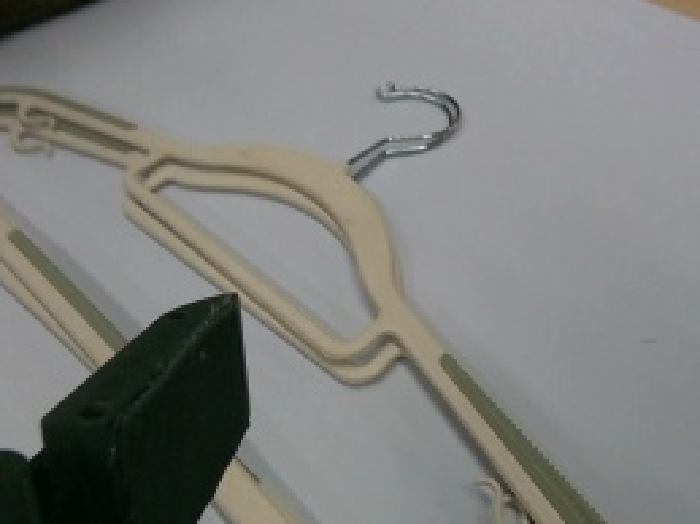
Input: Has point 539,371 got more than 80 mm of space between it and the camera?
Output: Yes.
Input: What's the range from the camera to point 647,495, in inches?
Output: Approximately 6.7 in.
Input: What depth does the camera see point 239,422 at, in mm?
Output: Roughly 95 mm from the viewpoint.
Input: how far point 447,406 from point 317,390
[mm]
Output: My estimate is 47 mm.
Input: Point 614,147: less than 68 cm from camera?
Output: Yes.
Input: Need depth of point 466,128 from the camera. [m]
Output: Point 466,128 sits about 0.295 m away.
